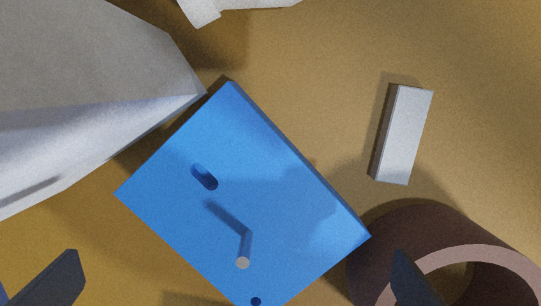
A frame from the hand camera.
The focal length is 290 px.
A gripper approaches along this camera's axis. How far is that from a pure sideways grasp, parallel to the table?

roughly 77 degrees

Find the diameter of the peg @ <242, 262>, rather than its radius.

roughly 0.6 cm

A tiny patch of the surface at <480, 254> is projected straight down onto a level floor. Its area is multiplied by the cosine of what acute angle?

roughly 0 degrees

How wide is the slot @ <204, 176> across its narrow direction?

roughly 0.7 cm

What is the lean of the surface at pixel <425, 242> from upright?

roughly 0 degrees

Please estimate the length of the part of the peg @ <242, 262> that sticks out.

roughly 2.5 cm

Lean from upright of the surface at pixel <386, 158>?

roughly 90 degrees

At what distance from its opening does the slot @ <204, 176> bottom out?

roughly 0.9 cm

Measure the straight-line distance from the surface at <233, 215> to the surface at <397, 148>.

roughly 9.8 cm

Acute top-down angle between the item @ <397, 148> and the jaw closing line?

roughly 81 degrees

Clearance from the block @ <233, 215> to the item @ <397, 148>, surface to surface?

roughly 2.1 cm

